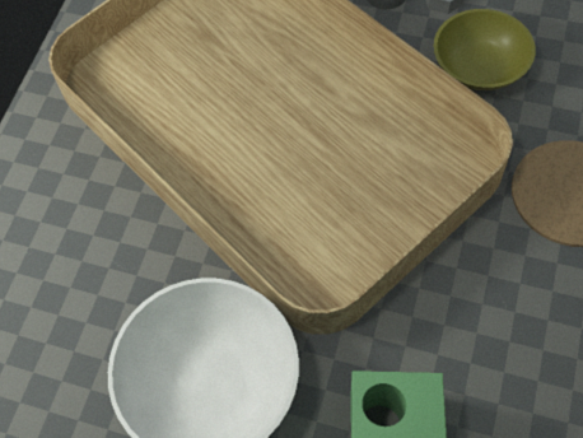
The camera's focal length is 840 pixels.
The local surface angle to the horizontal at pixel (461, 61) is 2°.
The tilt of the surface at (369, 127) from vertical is 90°.
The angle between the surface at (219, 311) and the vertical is 37°.
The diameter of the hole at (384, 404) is 2.9 centimeters.
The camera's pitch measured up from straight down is 28°.
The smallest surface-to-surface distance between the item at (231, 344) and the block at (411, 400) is 3.6 centimeters.
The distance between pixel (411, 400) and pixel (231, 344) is 14.7 centimeters.
